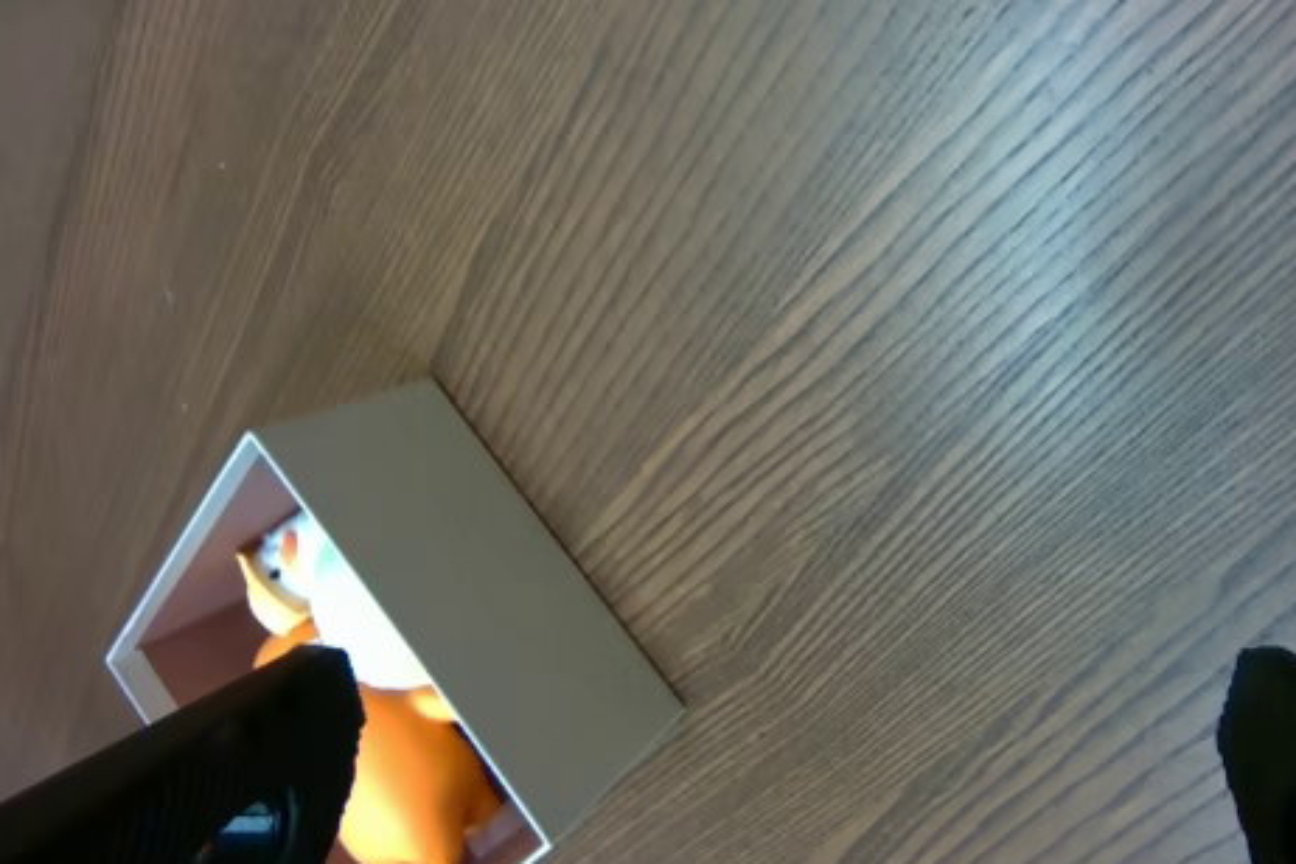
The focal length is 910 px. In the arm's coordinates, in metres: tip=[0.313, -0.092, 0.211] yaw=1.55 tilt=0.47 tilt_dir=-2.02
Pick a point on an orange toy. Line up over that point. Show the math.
Orange toy: at (422, 795)
Where the gripper would land: (1073, 330)
Gap right in the image ≈ -0.255 m
Gap up in the image ≈ -0.227 m
Image right, in the arm's axes = (cos(yaw), sin(yaw)) = (cos(1.55), sin(1.55)) = (0.021, 1.000)
Image up, in the arm's axes = (-sin(yaw), cos(yaw)) = (-1.000, 0.021)
Move = gap right × image right + gap up × image up = -0.255 × (0.021, 1.000) + (-0.227) × (-1.000, 0.021) = (0.222, -0.260) m
Target = tip + move = (0.313, -0.092) + (0.222, -0.260) = (0.535, -0.352) m
Distance to move = √(0.222² + (-0.260)²) = 0.342 m
Already lined up (within 0.02 m)? 0.342 ≥ 0.02, so no
